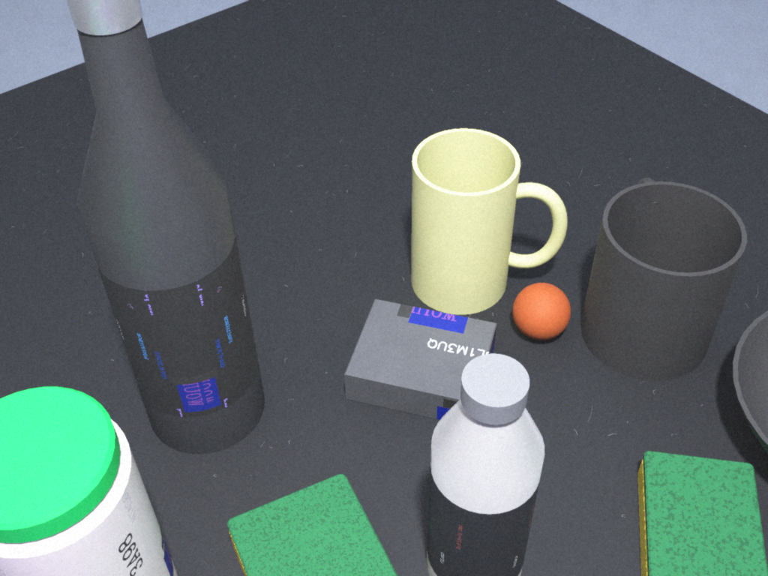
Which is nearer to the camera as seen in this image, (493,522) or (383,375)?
(493,522)

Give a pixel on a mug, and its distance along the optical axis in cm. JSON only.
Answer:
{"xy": [470, 223], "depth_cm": 59.7}

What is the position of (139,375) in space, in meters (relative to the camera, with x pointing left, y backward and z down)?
(0.144, -0.539, 0.051)

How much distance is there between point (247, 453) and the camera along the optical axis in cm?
58.1

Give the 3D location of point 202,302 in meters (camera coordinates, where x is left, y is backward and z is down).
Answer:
(0.097, -0.490, 0.008)

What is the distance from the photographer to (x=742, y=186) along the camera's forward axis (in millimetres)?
755

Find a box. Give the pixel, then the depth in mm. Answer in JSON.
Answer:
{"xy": [415, 358], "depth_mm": 598}

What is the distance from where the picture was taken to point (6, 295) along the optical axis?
0.681 m

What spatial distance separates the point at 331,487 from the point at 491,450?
14.5 centimetres

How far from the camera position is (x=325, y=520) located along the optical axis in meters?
0.514

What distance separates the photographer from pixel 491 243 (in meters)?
0.616

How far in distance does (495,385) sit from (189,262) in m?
0.171

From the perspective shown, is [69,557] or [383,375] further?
[383,375]

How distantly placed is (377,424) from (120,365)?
0.607 feet

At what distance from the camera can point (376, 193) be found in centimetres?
75.6

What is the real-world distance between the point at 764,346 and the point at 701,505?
0.428ft

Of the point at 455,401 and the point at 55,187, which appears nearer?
the point at 455,401

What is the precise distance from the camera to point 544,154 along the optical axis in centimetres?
78.9

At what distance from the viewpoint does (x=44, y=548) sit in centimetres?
39.1
